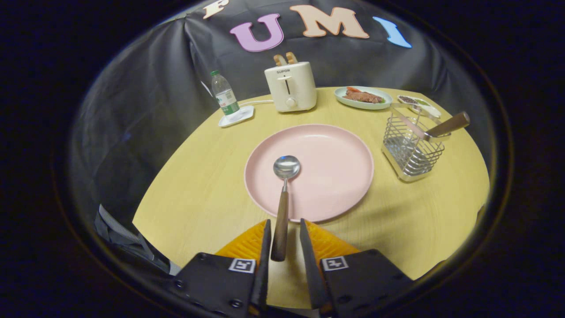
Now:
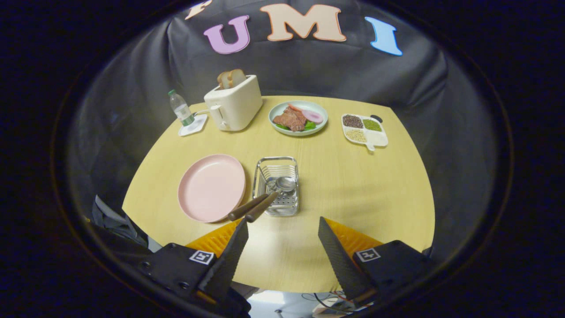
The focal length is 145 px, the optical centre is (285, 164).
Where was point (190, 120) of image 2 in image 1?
[235, 107]
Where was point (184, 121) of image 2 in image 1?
[228, 108]
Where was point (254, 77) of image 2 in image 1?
[308, 61]
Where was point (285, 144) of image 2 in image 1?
[369, 117]
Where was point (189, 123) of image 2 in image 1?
[234, 110]
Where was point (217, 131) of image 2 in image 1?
[276, 115]
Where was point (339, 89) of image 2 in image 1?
[377, 79]
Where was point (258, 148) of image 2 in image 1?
[343, 122]
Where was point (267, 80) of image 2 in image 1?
hidden
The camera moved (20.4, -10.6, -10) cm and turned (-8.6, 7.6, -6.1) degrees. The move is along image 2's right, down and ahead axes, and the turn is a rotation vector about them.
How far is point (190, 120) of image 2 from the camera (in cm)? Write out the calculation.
In image 1: (235, 107)
Lens distortion: too large to triangulate
Depth by eye ≈ 50.1 cm
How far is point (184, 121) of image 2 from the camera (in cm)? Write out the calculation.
In image 1: (228, 108)
Lens distortion: too large to triangulate
Depth by eye ≈ 48.3 cm
